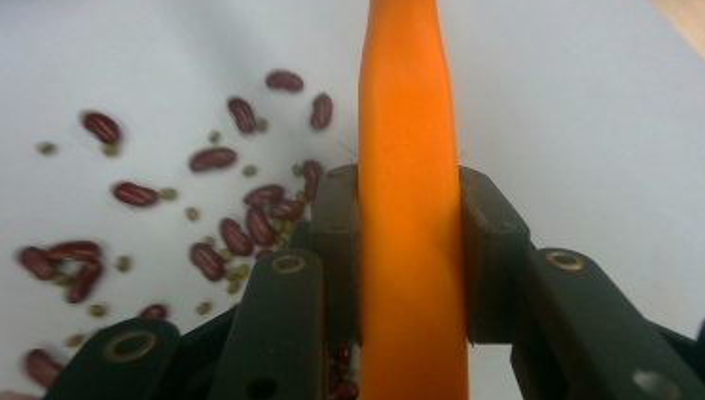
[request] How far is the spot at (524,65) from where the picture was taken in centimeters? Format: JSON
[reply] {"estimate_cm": 20.7}
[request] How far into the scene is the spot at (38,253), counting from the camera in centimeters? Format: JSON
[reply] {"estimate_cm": 14.8}
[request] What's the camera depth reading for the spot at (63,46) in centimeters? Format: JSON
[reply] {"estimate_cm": 16.8}
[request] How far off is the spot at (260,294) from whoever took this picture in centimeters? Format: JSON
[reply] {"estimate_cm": 6.7}
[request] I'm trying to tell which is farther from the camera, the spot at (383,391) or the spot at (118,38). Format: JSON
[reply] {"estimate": "spot at (118,38)"}
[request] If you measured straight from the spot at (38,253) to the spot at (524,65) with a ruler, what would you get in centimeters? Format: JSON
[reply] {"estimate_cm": 22.4}
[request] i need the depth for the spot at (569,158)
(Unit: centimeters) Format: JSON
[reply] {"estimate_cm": 19.8}
